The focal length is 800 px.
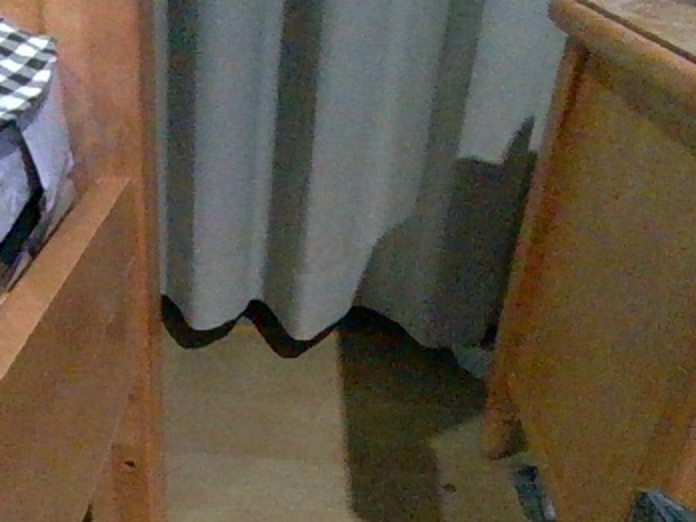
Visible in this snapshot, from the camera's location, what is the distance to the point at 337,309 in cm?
107.5

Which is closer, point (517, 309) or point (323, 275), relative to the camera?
point (517, 309)

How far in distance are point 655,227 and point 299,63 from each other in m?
0.492

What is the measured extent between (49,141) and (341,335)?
2.473 ft

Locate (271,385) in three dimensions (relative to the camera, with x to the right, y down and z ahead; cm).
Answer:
(-9.9, 15.9, 101.4)

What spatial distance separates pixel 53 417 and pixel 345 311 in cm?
73.2

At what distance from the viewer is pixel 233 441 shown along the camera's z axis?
0.901 meters

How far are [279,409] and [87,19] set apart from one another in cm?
59.3

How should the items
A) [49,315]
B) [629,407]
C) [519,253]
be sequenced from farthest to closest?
[519,253], [629,407], [49,315]

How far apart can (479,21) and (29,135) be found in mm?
625

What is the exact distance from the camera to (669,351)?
521 mm

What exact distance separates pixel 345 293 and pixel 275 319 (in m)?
0.152

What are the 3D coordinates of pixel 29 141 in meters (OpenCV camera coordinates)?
(-0.164, -0.063, 0.402)

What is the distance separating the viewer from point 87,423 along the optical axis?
1.407 ft

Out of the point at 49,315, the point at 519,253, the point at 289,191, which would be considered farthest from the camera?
the point at 289,191

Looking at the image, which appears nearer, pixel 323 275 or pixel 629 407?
pixel 629 407

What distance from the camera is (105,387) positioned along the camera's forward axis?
470 millimetres

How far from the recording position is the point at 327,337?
44.84 inches

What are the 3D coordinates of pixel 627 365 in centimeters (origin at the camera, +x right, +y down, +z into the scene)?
(19.0, 7.3, 57.6)

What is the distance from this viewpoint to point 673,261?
1.732 feet

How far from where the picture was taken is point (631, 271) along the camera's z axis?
0.587m

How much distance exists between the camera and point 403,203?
1042 mm

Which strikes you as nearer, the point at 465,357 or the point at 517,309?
the point at 517,309
